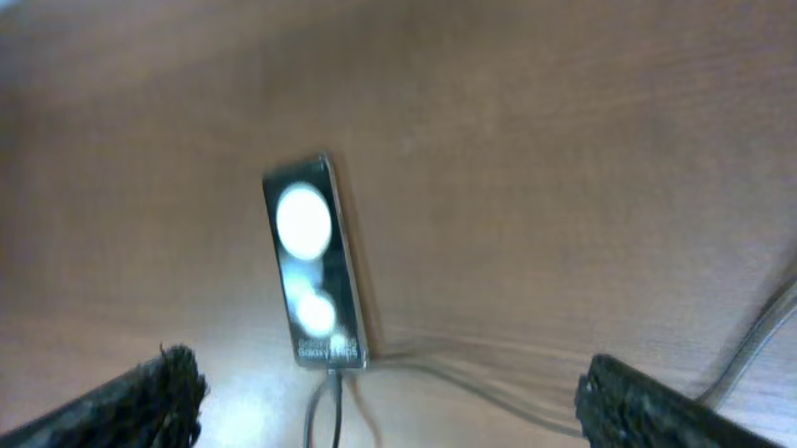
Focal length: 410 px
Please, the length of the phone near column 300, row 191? The longest side of the phone near column 300, row 191 is approximately 170 millimetres.
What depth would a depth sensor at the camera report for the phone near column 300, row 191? The z-distance from the camera to the phone near column 300, row 191 is 330 millimetres.
